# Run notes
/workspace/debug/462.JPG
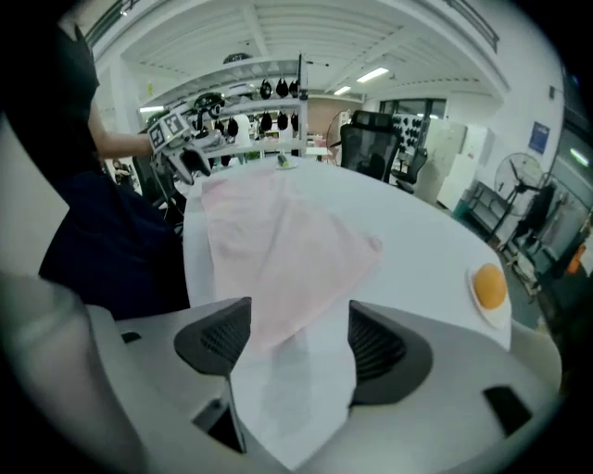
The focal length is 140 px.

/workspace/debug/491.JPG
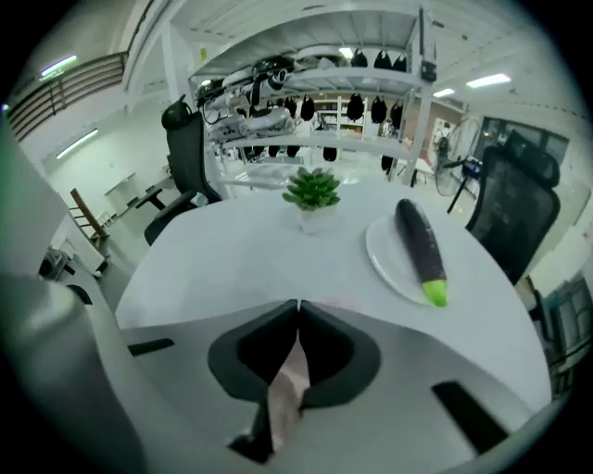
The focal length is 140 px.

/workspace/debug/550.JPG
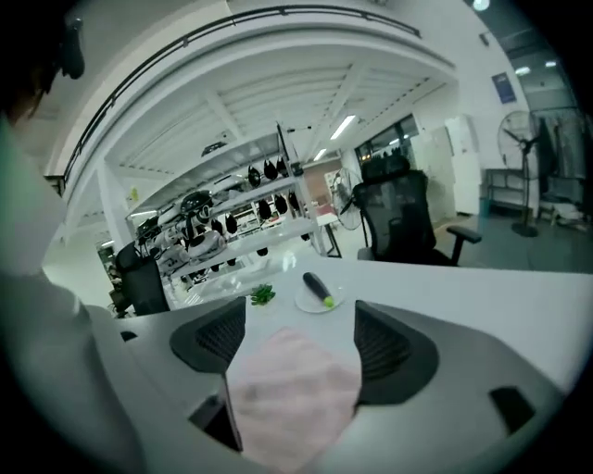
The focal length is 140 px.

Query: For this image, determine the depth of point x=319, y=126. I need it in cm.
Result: 291.0 cm.
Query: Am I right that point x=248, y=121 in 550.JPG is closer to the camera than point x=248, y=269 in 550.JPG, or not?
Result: No.
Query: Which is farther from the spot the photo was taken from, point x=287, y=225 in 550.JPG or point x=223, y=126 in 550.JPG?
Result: Point x=223, y=126 in 550.JPG.
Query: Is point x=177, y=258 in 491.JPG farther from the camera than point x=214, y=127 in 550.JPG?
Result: No.
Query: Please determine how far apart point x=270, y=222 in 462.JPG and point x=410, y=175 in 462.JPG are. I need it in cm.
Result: 338.2 cm.
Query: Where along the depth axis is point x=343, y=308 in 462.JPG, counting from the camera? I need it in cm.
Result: 16.8 cm.
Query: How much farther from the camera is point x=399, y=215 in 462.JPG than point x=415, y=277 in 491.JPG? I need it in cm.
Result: 19.5 cm.
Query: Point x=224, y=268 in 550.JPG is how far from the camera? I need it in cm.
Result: 174.7 cm.
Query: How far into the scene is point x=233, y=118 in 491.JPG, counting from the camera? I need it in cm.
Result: 111.1 cm.
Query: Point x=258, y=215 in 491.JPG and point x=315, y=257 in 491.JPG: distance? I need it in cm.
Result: 13.6 cm.
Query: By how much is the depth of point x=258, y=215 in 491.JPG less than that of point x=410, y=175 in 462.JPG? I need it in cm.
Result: 209.2 cm.
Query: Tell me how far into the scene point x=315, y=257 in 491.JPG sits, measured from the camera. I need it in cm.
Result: 17.4 cm.
